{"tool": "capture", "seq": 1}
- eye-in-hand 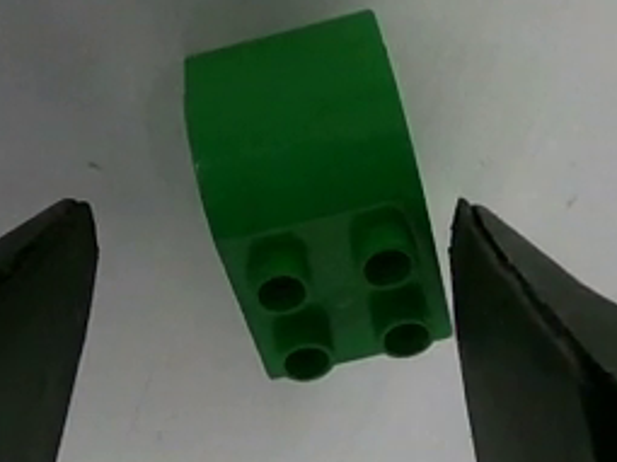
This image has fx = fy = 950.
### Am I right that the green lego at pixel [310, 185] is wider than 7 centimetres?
No

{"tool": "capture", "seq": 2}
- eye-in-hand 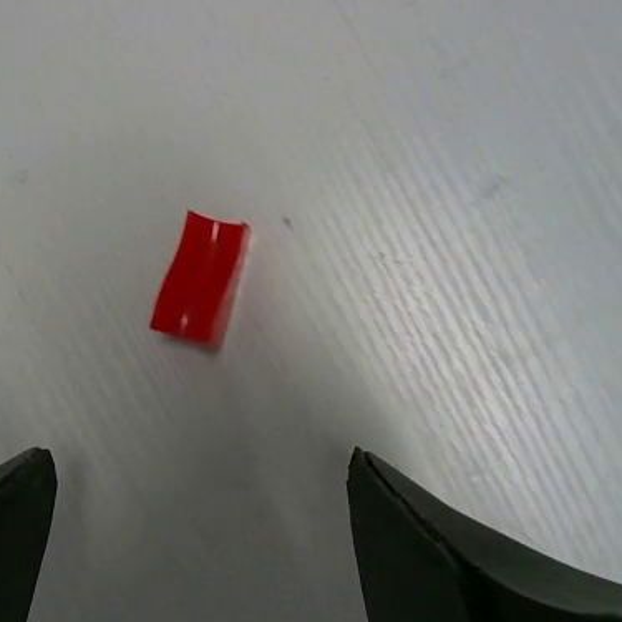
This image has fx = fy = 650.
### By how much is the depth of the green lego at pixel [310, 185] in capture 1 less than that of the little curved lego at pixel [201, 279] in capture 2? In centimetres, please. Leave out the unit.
2.8

